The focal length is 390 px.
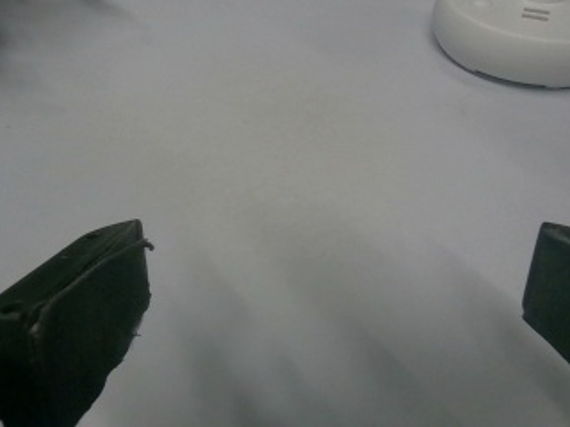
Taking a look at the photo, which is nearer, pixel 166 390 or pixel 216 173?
pixel 166 390

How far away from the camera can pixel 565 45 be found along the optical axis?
0.644 feet

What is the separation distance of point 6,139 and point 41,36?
0.117 meters

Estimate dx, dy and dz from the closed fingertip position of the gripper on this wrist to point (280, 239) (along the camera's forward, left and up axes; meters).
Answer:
(0.049, 0.014, -0.004)

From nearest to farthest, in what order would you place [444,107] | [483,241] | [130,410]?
[130,410]
[483,241]
[444,107]

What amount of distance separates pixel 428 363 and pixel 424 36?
0.739 feet

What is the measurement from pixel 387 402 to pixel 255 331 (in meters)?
0.049

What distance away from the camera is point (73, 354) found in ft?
0.207

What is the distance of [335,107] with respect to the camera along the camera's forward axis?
0.216m

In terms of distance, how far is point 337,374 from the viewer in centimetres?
12.6

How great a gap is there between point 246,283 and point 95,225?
75 mm

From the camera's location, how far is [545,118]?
0.666ft

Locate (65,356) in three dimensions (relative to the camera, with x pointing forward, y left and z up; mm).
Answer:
(61, 34, -22)

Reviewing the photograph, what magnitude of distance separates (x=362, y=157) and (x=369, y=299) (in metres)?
0.077

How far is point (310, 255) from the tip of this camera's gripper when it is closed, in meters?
0.045

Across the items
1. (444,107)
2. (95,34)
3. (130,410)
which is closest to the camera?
(130,410)

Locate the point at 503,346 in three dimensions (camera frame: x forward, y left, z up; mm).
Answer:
(129, -74, -45)

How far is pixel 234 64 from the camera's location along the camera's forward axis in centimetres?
24.9

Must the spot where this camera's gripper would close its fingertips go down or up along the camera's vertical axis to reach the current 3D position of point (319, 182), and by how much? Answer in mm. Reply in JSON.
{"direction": "up", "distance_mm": 21}

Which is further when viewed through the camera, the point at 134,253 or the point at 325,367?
the point at 325,367

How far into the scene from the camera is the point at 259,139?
20.2 centimetres

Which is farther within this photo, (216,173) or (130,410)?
(216,173)

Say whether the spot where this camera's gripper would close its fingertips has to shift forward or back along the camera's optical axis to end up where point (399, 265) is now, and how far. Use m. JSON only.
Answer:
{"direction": "forward", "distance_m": 0.038}

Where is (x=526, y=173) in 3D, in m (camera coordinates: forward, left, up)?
(0.178, -0.114, 0.019)

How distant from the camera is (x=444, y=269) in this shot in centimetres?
14.9

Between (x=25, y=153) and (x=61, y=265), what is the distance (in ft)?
0.554

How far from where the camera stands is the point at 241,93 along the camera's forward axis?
229mm
